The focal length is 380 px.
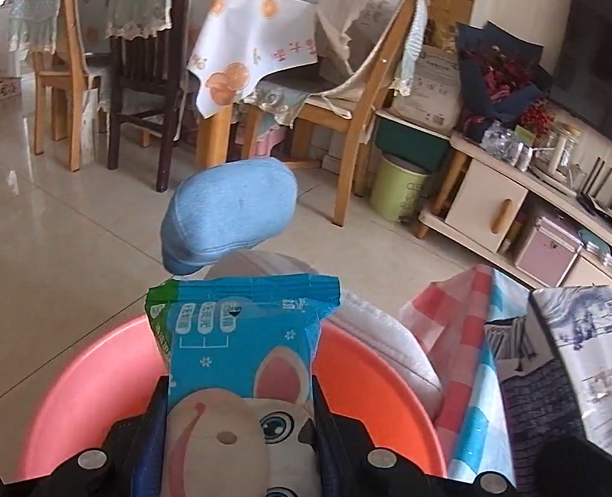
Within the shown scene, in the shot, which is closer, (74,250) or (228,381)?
(228,381)

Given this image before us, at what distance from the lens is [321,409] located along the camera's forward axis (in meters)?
0.097

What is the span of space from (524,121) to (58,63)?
1.948 meters

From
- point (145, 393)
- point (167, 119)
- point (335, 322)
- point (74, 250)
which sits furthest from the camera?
point (167, 119)

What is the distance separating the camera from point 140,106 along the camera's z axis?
55.66 inches

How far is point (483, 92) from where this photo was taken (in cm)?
121.7

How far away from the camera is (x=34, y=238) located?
0.982 m

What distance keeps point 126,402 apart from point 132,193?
4.124ft

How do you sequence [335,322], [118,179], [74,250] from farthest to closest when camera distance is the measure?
1. [118,179]
2. [74,250]
3. [335,322]

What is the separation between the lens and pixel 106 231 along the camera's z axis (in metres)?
1.092

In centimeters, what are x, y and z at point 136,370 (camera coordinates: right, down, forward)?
(-10.1, 7.3, 20.2)

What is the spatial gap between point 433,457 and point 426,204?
1.440 m

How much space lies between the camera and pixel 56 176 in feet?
4.340

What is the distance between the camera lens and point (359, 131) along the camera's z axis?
1.245 metres

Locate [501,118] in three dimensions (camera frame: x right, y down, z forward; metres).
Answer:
(0.774, -0.516, 1.278)

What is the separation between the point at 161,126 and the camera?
1.273 m

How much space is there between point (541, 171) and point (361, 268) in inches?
31.99

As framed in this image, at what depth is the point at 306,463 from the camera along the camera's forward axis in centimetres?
8.7

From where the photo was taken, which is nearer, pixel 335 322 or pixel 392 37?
pixel 335 322

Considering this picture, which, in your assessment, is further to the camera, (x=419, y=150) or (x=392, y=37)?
(x=419, y=150)

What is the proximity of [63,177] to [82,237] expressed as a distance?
48.6 cm

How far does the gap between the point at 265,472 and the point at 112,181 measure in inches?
59.45

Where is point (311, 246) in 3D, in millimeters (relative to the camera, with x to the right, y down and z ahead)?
(20, -8, 1297)
